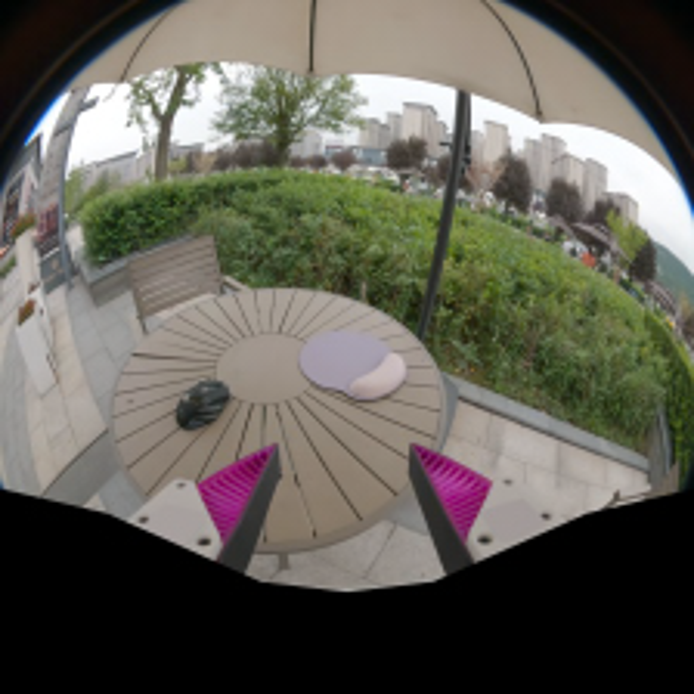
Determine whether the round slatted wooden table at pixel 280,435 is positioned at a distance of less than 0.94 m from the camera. Yes.
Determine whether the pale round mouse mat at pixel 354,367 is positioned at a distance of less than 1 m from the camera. Yes.
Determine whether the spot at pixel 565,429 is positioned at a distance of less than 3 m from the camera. Yes.
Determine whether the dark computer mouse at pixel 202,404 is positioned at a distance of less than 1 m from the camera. Yes.
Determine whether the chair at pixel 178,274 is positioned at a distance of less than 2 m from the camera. Yes.
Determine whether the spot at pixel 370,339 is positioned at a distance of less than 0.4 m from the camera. No.
